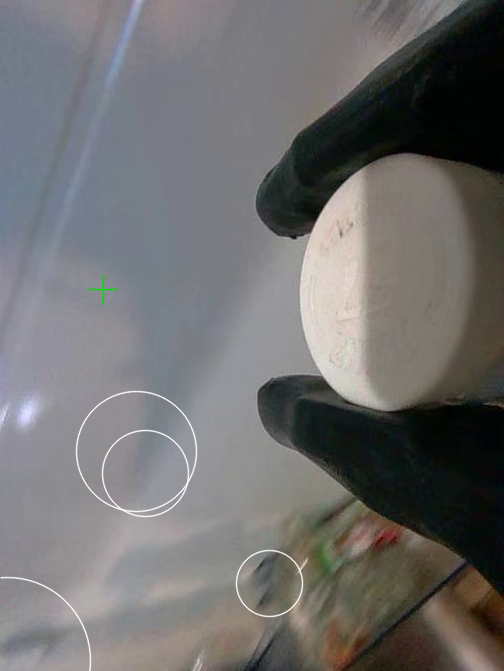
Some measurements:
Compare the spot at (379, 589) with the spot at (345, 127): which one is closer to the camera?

The closer one is the spot at (345, 127).

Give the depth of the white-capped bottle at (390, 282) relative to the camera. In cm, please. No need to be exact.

Estimated at 6 cm.

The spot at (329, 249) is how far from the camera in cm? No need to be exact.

7 cm, roughly.

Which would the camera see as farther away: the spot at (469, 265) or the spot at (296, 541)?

The spot at (296, 541), I'd say.

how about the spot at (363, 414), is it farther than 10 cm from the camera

no

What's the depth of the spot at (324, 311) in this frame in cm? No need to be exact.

Depth: 7 cm.

